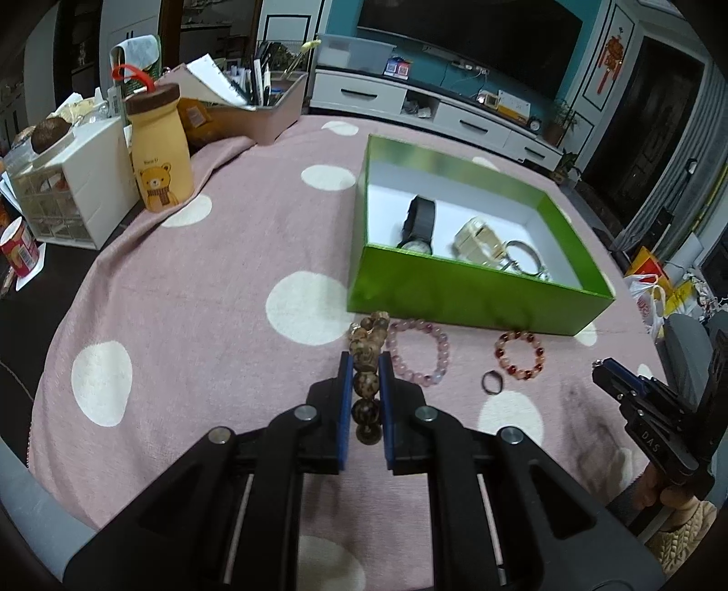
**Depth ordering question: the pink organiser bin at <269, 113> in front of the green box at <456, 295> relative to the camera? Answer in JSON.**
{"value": false}

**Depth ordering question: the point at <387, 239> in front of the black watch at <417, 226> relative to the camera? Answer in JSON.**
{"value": false}

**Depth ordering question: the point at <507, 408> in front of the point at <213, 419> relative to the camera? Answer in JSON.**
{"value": false}

